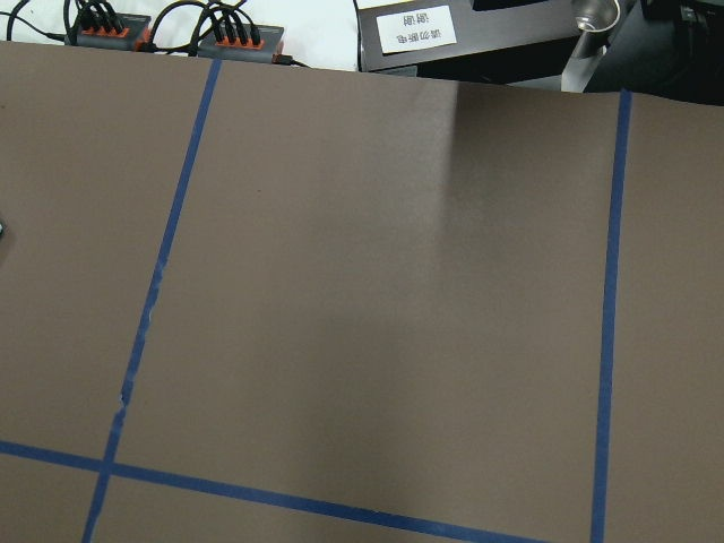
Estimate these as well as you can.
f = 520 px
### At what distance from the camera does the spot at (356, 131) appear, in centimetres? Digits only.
50.4

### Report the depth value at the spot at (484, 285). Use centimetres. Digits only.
45.7

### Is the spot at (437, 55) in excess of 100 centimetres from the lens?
No.

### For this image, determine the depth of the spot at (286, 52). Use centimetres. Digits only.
65.1

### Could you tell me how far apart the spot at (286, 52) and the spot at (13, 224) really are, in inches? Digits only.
14.3

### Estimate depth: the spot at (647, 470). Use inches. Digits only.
16.2

